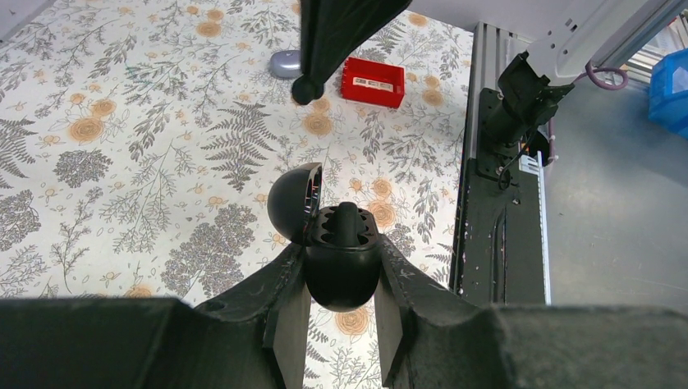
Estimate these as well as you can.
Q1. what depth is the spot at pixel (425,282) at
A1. 9.1 centimeters

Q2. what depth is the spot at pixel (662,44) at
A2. 83.9 centimeters

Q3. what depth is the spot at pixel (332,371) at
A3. 38.4 centimeters

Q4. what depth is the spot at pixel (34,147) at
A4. 44.6 centimeters

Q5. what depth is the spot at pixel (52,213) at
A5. 41.1 centimeters

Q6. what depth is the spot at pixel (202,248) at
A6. 42.3 centimeters

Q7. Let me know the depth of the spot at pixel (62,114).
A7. 47.6 centimeters

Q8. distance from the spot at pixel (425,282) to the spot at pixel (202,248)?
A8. 38.5 centimeters

